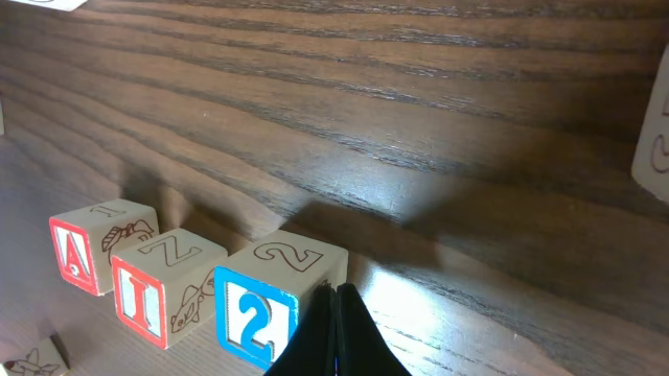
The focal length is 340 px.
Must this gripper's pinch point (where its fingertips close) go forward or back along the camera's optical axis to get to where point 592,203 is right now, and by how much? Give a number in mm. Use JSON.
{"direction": "back", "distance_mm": 19}

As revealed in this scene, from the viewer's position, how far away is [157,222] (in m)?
0.156

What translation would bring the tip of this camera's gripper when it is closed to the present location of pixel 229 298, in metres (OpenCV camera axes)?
(-0.029, -0.003, 0.002)

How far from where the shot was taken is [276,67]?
10.7 centimetres

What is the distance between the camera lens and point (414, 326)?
10.6cm

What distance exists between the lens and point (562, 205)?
79mm

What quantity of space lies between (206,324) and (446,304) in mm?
113

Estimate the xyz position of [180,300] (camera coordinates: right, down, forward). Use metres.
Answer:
(-0.054, 0.041, 0.120)

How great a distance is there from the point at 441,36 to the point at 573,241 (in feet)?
0.192

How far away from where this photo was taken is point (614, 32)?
0.068 meters

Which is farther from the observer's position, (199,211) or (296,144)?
(199,211)

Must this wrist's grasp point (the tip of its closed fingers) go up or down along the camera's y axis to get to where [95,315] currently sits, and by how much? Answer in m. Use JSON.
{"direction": "down", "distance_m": 0.047}

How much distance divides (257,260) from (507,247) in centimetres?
6.9

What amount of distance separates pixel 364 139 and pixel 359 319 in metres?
0.049

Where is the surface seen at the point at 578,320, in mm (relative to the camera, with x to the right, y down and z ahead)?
(61, 33, 83)

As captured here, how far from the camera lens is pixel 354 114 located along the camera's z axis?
98 millimetres

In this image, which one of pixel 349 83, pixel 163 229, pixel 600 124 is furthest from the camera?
pixel 163 229

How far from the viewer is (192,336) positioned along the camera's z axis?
165mm

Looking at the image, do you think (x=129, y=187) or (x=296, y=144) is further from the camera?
(x=129, y=187)

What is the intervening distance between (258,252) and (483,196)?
67mm

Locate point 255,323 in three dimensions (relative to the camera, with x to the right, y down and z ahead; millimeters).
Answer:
(-21, 38, 93)

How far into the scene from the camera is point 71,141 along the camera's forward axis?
0.176 m

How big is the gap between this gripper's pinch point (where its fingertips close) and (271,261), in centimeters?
2.2

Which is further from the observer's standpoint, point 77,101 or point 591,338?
point 77,101

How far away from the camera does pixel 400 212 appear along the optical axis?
0.099 meters

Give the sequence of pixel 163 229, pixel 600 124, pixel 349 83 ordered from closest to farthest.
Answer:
1. pixel 600 124
2. pixel 349 83
3. pixel 163 229

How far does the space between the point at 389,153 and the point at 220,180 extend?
0.069 meters
